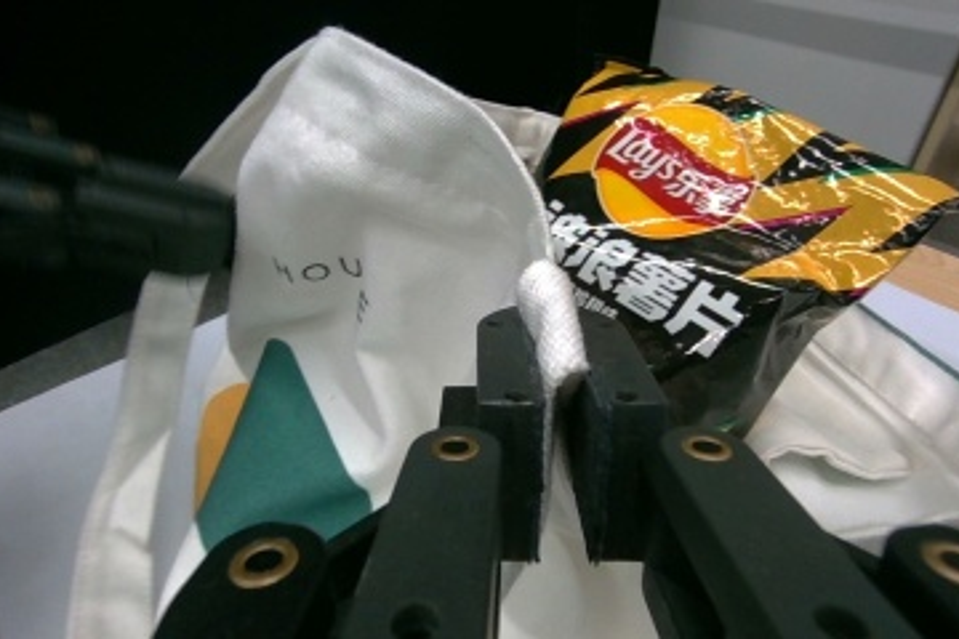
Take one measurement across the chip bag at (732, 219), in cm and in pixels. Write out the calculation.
Real size: about 13.4 cm
Endpoints: (592, 79), (831, 318)
Size in pixels = sqrt((831 - 592)^2 + (318 - 79)^2) = 338 px
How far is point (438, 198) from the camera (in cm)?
17.2
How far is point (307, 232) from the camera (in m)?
0.186
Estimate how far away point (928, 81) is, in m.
1.149
